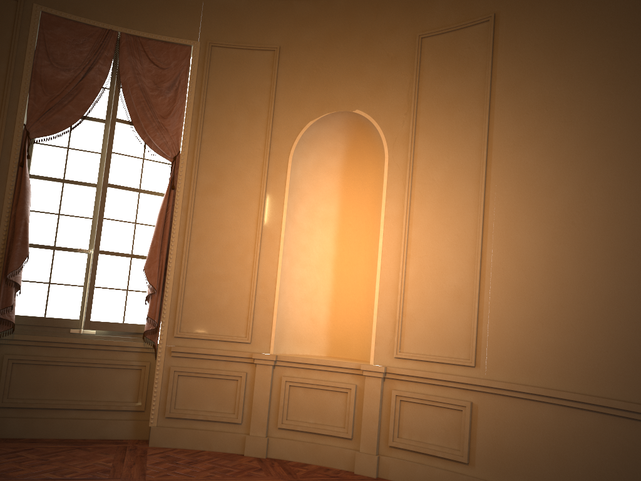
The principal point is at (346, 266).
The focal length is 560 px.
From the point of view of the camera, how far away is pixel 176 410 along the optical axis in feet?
16.2

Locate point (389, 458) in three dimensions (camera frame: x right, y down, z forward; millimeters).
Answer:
(345, 1544, 4466)

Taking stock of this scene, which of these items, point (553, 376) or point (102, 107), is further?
point (102, 107)

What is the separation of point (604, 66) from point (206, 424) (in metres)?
4.24

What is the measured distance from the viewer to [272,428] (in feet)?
16.0

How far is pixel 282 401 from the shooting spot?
16.0 feet

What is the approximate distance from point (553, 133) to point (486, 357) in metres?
1.70

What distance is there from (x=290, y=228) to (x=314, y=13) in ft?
6.79

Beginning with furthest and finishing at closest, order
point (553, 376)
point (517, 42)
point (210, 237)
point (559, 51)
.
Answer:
point (210, 237) → point (517, 42) → point (559, 51) → point (553, 376)

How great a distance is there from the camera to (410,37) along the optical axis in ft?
16.1

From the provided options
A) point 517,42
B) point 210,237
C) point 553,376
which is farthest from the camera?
point 210,237

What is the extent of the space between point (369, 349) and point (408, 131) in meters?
1.96

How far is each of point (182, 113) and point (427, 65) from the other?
2.30 meters

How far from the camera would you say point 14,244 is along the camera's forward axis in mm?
4562

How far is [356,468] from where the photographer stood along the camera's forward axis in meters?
4.54

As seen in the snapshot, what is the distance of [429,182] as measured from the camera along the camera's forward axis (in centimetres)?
464

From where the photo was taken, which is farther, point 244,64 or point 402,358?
point 244,64

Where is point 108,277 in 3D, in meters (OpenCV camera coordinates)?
(-2.17, 0.11, 5.07)

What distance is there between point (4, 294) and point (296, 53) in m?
3.33

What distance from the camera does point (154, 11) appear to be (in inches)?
207

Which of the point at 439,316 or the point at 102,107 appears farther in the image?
the point at 102,107

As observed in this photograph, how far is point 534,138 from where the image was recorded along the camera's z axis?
4.09m

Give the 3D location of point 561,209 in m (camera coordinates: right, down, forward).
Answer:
(1.49, -0.39, 3.85)
